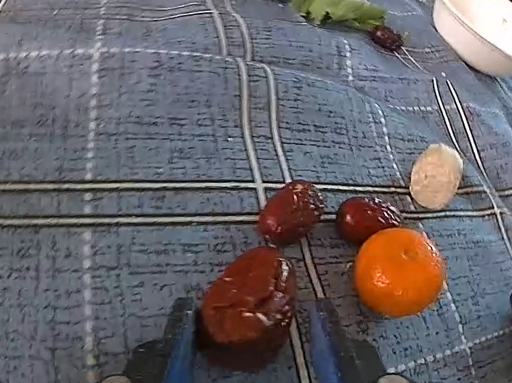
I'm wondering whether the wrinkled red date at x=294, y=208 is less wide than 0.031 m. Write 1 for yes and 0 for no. 1
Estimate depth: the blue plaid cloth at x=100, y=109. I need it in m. It's about 0.168 m away.
